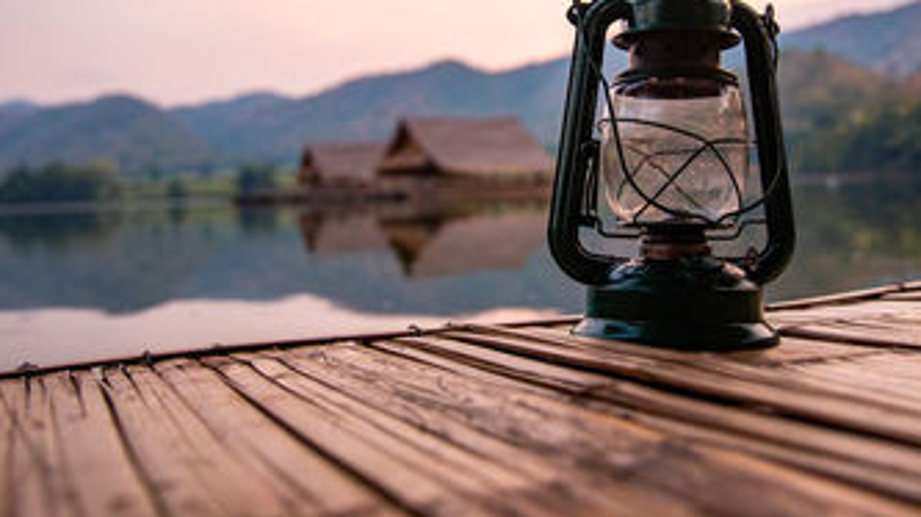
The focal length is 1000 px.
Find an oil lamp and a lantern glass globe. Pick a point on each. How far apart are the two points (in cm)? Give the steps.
Oil lamp: pixel (670, 156), depth ~ 59.7 cm
Lantern glass globe: pixel (676, 153), depth ~ 59.4 cm
Difference in the image plane ~ 0.3 cm
Depth difference = 59.7 - 59.4 = 0.3 cm
Distance = sqrt(difference in the image plane**2 + depth difference**2) = sqrt(0.3**2 + 0.3**2) = 0.4 cm
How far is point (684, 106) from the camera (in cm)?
59.2
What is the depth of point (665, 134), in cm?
59.3
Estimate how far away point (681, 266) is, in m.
0.542
